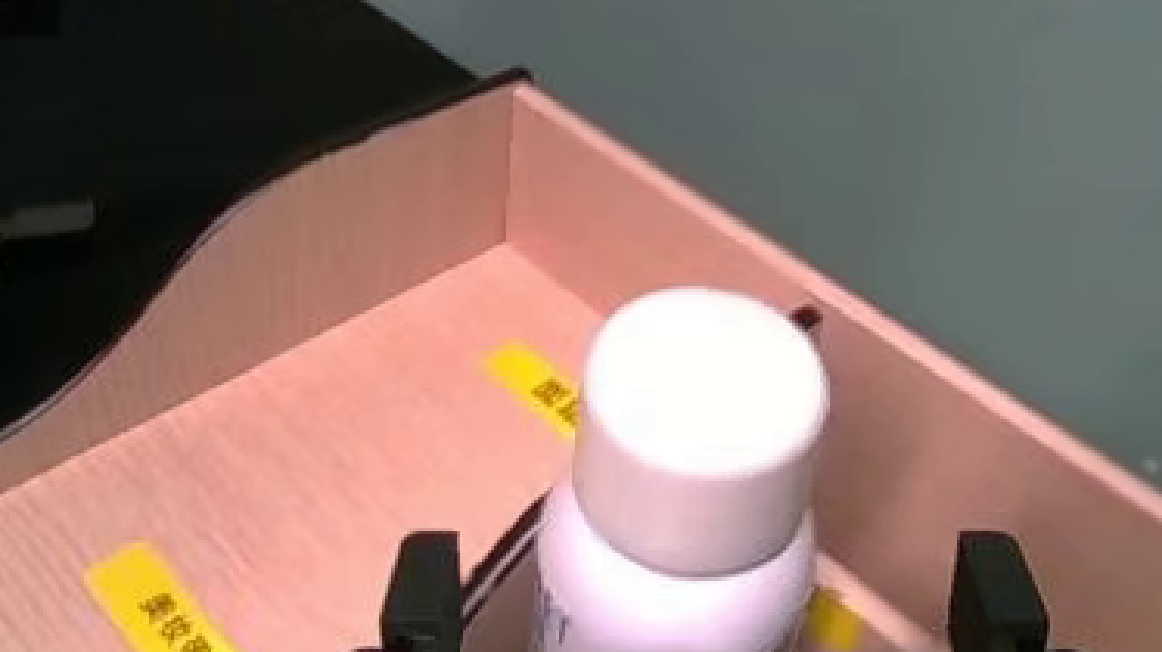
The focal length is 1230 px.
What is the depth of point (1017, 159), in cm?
40.1
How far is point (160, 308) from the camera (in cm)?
27.5
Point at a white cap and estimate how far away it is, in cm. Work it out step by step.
Pixel: (703, 383)
Endpoints: (669, 572), (725, 292)
Size in pixels = sqrt((725 - 669)^2 + (572 - 292)^2) = 286 px
True size: about 4.0 cm
Depth = focal length * true size / size in pixels = 1230 * 4.0 / 286 = 17.2 cm
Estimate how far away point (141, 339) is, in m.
0.28
